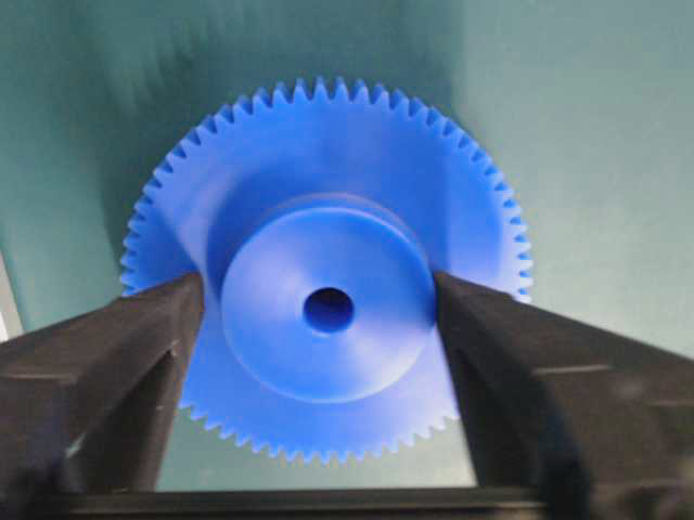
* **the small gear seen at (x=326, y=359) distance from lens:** 169 millimeters
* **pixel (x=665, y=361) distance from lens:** 102 millimeters
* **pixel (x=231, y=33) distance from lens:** 166 millimeters
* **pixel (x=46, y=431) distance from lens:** 87 millimeters
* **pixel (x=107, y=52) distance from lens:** 167 millimeters
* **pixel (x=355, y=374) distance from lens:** 171 millimeters
